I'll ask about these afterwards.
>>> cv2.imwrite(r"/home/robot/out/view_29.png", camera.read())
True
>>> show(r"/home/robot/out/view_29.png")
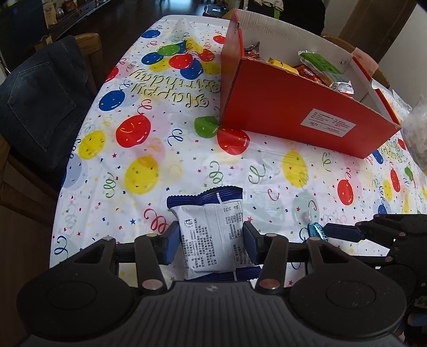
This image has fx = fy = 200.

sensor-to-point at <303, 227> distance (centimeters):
21.9
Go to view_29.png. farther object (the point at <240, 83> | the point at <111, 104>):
point at <111, 104>
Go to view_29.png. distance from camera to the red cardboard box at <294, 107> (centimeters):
21.0
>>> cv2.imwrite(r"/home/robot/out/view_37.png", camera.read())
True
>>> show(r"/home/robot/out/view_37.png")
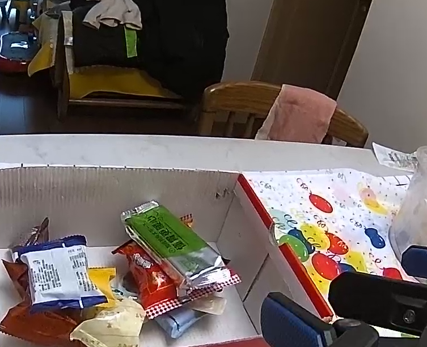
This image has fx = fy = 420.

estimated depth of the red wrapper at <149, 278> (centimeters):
40.1
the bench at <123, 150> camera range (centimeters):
66.8
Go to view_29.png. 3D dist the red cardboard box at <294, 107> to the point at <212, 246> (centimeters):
17.8
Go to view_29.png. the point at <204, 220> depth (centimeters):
15.2
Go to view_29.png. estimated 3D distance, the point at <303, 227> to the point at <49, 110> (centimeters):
50.3
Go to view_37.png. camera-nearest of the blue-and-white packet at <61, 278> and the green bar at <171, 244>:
blue-and-white packet
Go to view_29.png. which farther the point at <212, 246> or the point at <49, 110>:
point at <49, 110>
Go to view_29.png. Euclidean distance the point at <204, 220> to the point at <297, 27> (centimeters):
38.2
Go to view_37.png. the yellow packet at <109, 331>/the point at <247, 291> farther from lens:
point at <247, 291>
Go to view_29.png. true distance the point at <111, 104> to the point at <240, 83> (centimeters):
18.6
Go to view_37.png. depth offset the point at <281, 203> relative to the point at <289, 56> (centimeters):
-193.4
